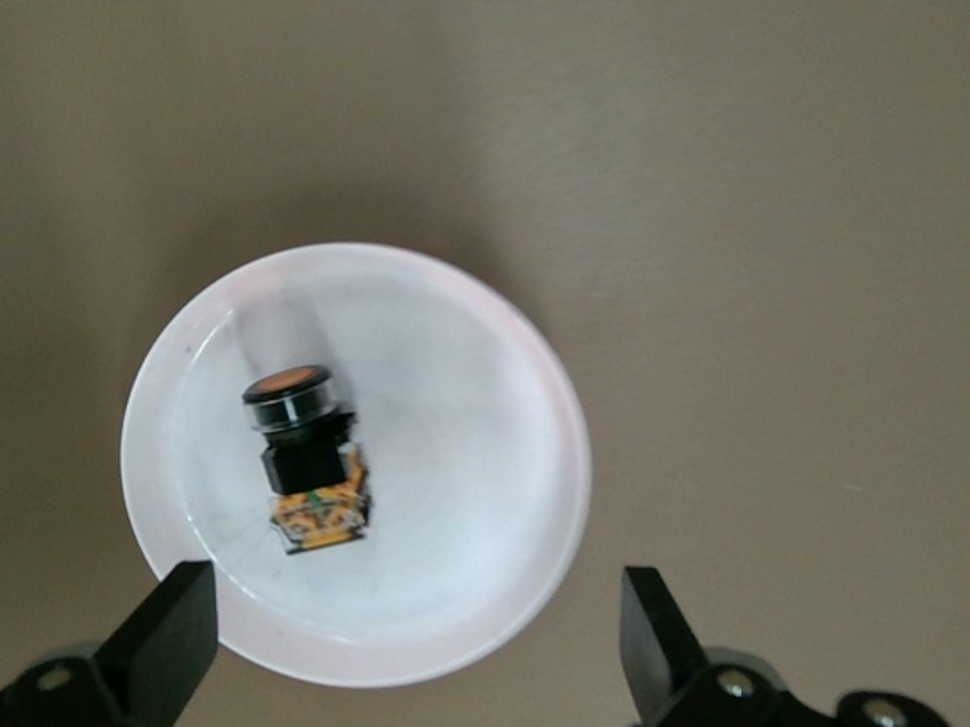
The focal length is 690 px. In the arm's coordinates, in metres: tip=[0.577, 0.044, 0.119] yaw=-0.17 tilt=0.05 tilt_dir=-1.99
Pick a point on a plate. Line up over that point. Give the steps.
Plate: at (449, 417)
Spot straight below the gripper: (445, 427)
Offset right in the image ≈ 0.002 m
Offset up in the image ≈ 0.004 m
Image right, in the arm's axes = (cos(yaw), sin(yaw)) = (cos(-0.17), sin(-0.17)) = (0.986, -0.169)
Image up, in the arm's axes = (-sin(yaw), cos(yaw)) = (0.169, 0.986)
Move = offset right × image right + offset up × image up = 0.002 × (0.986, -0.169) + 0.004 × (0.169, 0.986) = (0.003, 0.004) m
Target = tip + move = (0.577, 0.044) + (0.003, 0.004) = (0.580, 0.048) m
Distance to move = √(0.003² + 0.004²) = 0.005 m
Lined up before the move (within 0.02 m)? 0.005 < 0.02, so yes
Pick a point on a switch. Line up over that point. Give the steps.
Switch: at (302, 454)
Spot straight below the gripper: (445, 427)
Offset right in the image ≈ -0.052 m
Offset up in the image ≈ -0.001 m
Image right, in the arm's axes = (cos(yaw), sin(yaw)) = (cos(-0.17), sin(-0.17)) = (0.986, -0.169)
Image up, in the arm's axes = (-sin(yaw), cos(yaw)) = (0.169, 0.986)
Move = offset right × image right + offset up × image up = -0.052 × (0.986, -0.169) + (-0.001) × (0.169, 0.986) = (-0.051, 0.008) m
Target = tip + move = (0.577, 0.044) + (-0.051, 0.008) = (0.526, 0.052) m
Distance to move = √((-0.051)² + 0.008²) = 0.052 m
Lined up before the move (within 0.02 m)? 0.052 ≥ 0.02, so no
